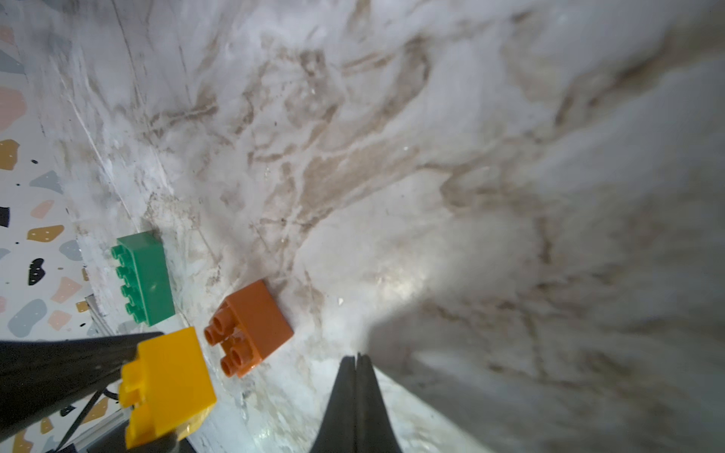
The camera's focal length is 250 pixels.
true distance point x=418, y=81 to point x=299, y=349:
11.9 cm
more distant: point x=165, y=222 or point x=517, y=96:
Point x=165, y=222
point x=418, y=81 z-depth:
6.7 cm
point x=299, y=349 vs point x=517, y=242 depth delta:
6.3 cm
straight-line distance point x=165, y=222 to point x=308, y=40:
17.1 cm
